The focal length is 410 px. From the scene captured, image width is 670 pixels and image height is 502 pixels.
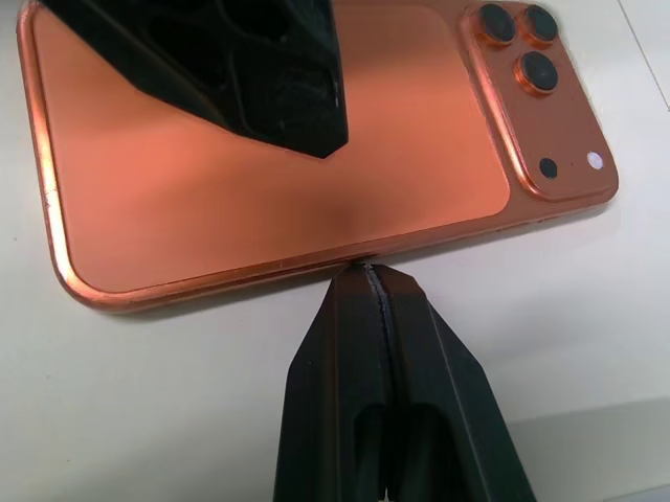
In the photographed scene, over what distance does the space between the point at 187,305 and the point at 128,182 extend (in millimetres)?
30

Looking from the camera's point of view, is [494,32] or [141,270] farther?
[494,32]

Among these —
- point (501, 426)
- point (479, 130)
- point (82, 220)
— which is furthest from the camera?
point (479, 130)

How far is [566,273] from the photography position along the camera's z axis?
0.126 metres

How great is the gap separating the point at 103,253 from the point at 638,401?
146mm

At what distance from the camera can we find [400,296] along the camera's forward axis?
0.242 ft

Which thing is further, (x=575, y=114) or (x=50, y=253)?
(x=575, y=114)

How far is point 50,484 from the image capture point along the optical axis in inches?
3.19

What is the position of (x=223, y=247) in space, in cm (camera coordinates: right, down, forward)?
(-2.2, -0.1, 8.8)

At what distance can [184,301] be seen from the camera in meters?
0.090

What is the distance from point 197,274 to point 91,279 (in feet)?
0.065

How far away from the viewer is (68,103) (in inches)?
3.47

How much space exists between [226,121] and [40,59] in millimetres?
50

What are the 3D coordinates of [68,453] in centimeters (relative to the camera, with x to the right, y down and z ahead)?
(-5.3, 4.1, 8.3)

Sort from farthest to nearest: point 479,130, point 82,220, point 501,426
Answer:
1. point 479,130
2. point 82,220
3. point 501,426

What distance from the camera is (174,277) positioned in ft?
0.277

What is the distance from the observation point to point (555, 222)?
0.428 ft

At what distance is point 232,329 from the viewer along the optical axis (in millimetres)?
92

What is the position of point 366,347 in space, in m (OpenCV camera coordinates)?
(0.006, 0.015, 0.064)

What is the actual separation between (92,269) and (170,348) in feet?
0.076

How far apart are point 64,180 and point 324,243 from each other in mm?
53

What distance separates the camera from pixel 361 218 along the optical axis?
93mm

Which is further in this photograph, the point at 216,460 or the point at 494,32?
the point at 494,32
